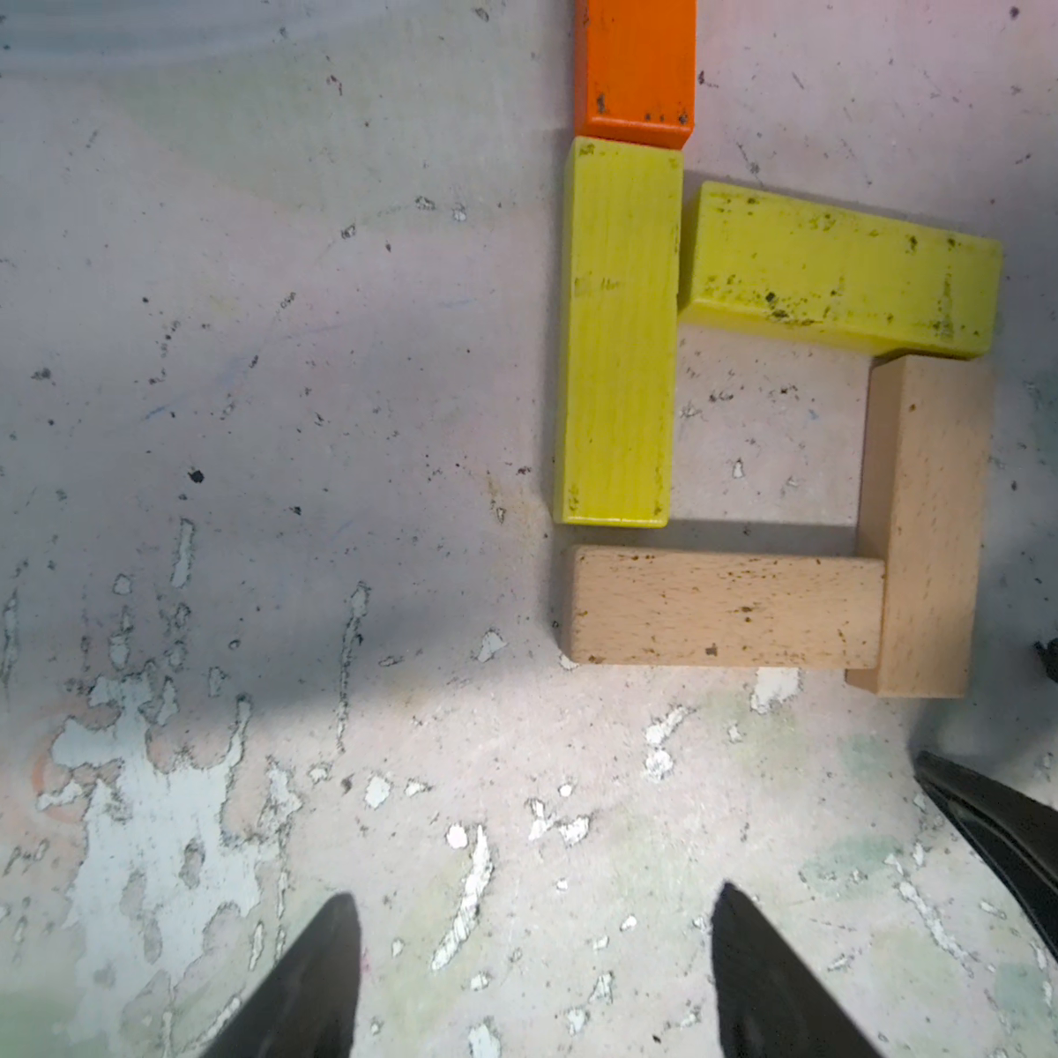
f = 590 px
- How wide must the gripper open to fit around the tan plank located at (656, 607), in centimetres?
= 2.8
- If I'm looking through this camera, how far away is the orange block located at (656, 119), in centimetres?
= 14.7
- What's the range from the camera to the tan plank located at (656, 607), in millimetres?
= 156
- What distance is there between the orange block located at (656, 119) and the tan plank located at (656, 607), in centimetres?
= 11.5
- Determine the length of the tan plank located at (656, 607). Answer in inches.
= 3.5
